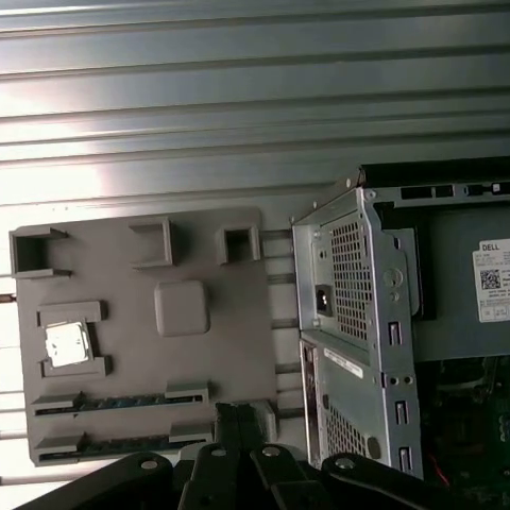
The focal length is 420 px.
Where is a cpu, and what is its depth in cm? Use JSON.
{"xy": [68, 342], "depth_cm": 35.2}
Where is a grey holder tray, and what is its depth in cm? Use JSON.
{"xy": [233, 320], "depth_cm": 36.8}
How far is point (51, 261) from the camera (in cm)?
36.7
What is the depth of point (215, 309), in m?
0.37
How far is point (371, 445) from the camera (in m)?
0.22
